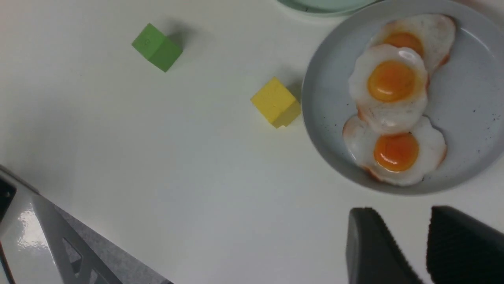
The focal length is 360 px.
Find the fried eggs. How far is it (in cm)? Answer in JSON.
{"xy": [390, 98], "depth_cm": 32.2}
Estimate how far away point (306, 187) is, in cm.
35.2
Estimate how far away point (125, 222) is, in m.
0.413
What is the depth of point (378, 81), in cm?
32.7
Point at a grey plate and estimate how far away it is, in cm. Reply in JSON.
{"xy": [468, 98], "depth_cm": 31.7}
